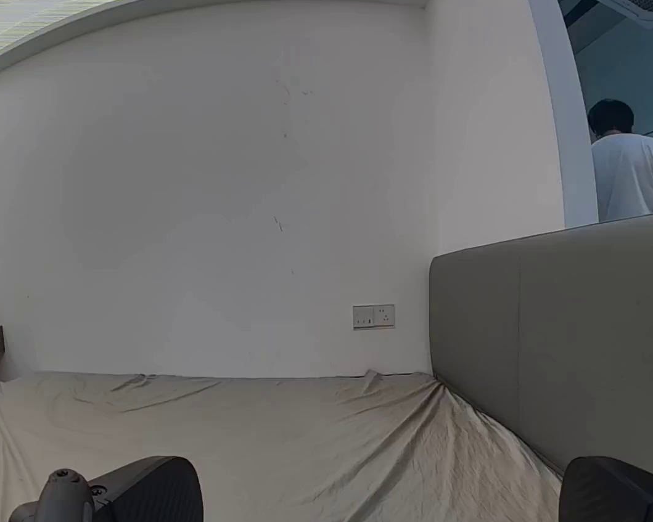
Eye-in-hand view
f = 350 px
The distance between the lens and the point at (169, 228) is 1.5 m.
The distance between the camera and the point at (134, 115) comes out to 1.5 m.
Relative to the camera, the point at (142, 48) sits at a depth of 1.5 m.
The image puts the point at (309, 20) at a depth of 1.6 m.
